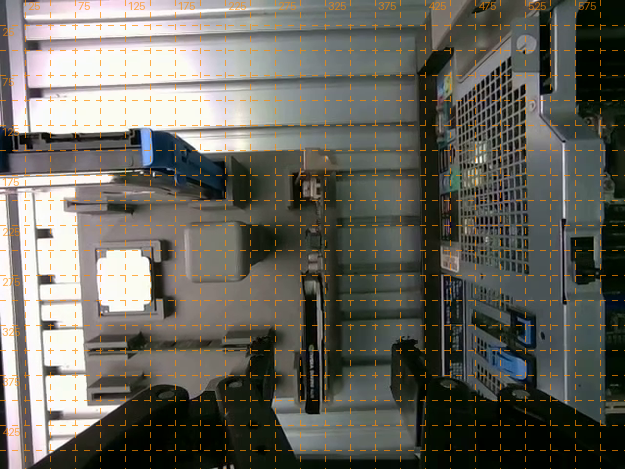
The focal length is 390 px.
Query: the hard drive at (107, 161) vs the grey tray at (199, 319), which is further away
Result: grey tray
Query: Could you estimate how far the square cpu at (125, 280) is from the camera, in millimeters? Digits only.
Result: 307
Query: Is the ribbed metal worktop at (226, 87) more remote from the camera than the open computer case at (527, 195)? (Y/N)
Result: Y.
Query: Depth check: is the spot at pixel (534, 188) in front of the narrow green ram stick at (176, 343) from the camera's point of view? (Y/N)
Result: Y.
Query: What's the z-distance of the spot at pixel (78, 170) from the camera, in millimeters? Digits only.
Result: 171
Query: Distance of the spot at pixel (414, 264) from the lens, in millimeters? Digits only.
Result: 326
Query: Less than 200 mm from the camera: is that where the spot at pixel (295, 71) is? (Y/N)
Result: N.
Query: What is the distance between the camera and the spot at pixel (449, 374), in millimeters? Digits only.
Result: 312
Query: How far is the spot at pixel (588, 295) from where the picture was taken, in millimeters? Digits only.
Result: 158
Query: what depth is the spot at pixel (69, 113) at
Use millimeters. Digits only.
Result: 328
